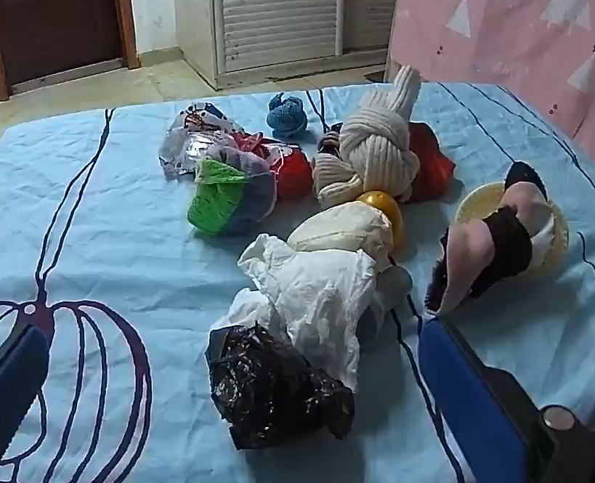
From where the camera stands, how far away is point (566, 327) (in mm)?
231

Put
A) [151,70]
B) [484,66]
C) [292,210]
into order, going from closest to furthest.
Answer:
[292,210], [484,66], [151,70]

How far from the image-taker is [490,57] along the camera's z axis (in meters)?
1.473

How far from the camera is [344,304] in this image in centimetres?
18.9

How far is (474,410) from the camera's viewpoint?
0.088 m

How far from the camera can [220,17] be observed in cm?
192.4

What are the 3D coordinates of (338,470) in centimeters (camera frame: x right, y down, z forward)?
(2.0, 9.7, 17.2)

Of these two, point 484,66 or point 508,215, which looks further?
point 484,66

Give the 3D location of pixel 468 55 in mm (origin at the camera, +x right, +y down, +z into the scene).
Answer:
(691, -697, 1544)

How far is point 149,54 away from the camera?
2.446 m

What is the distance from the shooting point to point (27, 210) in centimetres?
28.4

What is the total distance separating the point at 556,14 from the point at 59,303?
1.641 m

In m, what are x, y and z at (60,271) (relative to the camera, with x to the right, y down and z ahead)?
(-0.141, 0.020, 0.241)

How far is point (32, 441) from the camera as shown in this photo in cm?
16.4

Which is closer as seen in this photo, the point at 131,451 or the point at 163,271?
the point at 131,451

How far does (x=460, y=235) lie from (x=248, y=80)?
2.184 metres

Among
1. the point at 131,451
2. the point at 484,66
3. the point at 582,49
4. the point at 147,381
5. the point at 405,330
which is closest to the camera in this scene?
the point at 131,451

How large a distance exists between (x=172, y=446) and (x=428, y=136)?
0.947ft

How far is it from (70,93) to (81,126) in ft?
7.152

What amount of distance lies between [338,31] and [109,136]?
225.4 centimetres

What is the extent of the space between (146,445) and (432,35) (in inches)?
73.09

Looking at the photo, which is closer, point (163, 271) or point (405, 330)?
point (405, 330)

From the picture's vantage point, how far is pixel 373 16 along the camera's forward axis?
2385 millimetres
